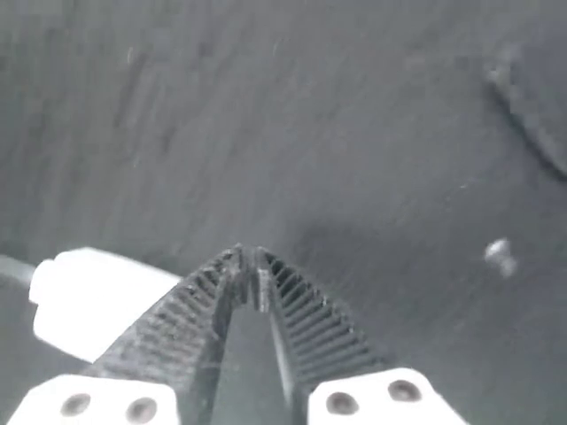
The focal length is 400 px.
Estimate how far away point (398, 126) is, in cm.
14.3
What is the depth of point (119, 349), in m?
0.086
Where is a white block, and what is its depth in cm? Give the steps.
Pixel: (97, 297)
Endpoints: (61, 351), (96, 249)
Span in the image = sqrt((96 - 61)**2 + (351 - 249)**2) = 108 px
Real span ~ 4.0 cm
Distance from the camera = focal length * real span / span in the image = 400 * 4.0 / 108 = 14.8 cm
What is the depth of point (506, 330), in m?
0.144
